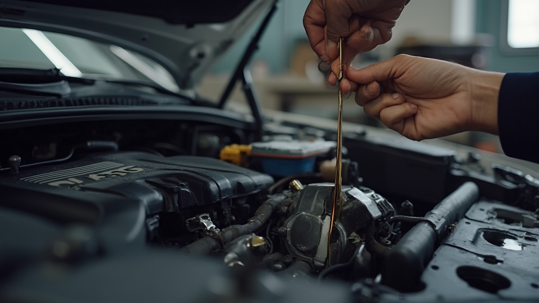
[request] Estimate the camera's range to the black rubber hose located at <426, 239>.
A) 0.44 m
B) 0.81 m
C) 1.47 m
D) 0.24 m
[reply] B
